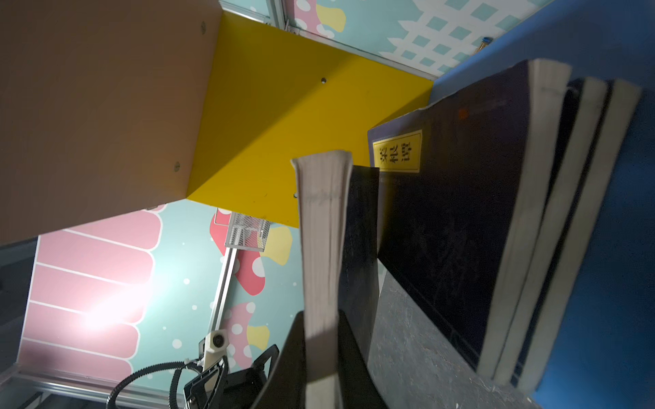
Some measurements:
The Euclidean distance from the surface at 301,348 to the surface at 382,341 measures 538 millimeters.
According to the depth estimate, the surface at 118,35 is 136 millimeters from the camera.
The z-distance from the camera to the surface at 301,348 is 74 millimeters.
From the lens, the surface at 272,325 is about 680 millimeters away.
